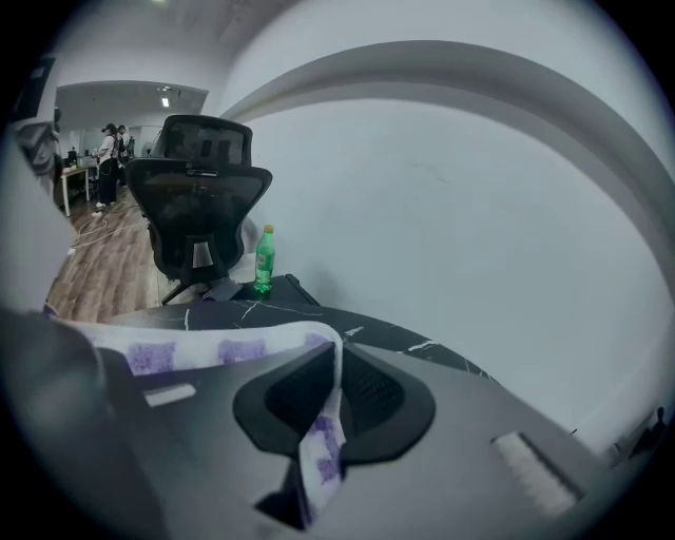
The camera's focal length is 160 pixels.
Query: Compute the depth of the surface at (325, 219) in camera coordinates. Report lengths in mm. No need to be exact. Just the number.
Result: 705
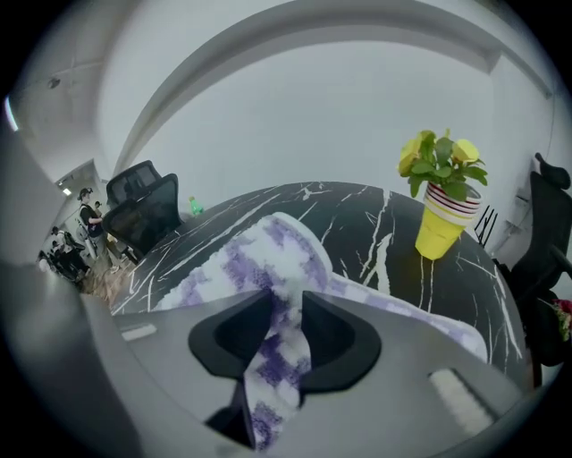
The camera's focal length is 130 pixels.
Query: Compute the depth of the surface at (172, 225) in camera coordinates. Report lengths in mm. No need to be exact. Just the number.
Result: 794
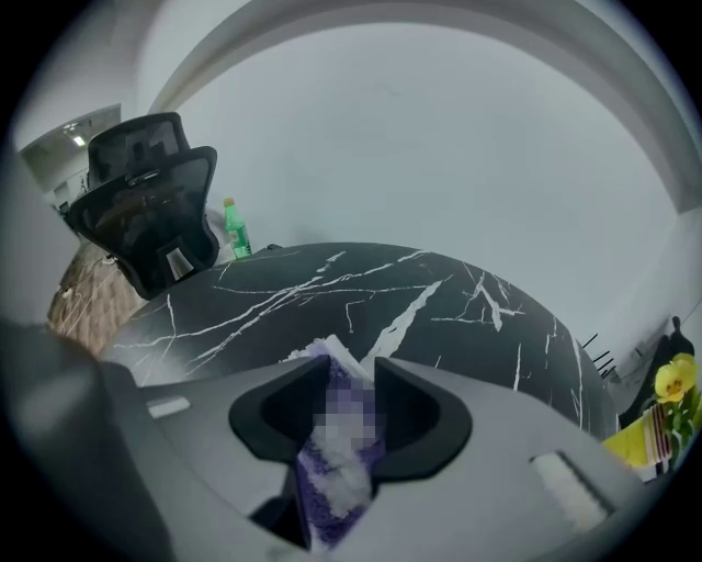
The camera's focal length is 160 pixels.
Query: Compute the depth of the surface at (364, 304) in camera coordinates. Report lengths in mm. No need to be exact. Just the number.
Result: 186
